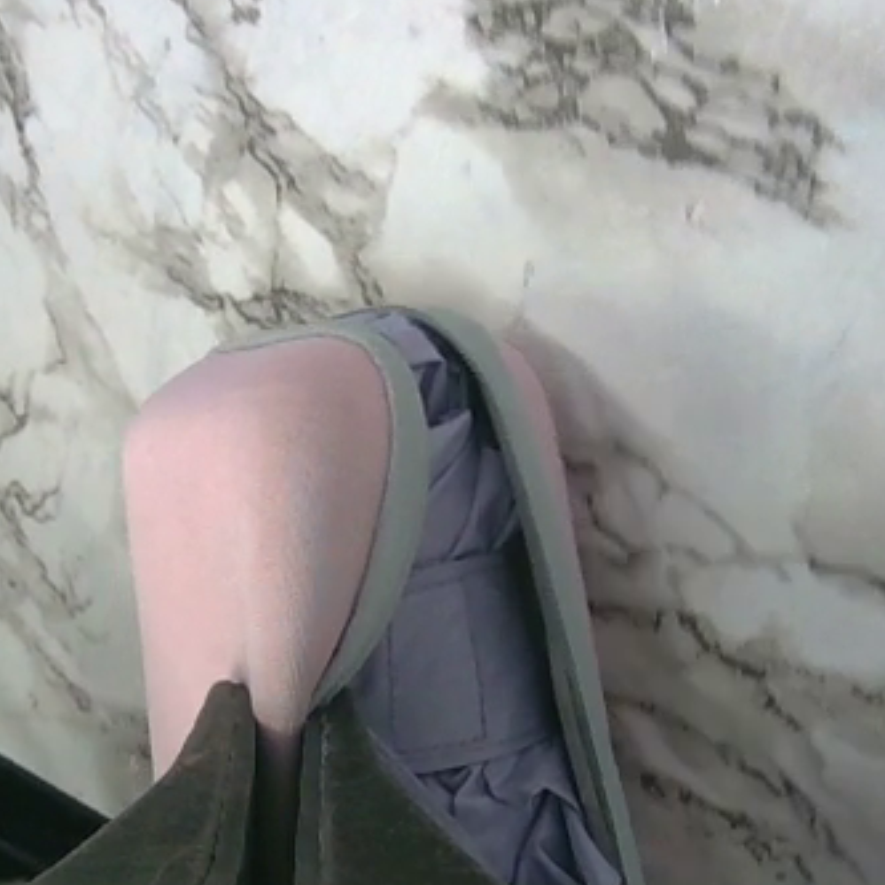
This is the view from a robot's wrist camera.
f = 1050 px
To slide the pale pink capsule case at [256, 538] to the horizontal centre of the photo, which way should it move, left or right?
right

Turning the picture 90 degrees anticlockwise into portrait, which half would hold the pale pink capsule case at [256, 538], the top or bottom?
bottom

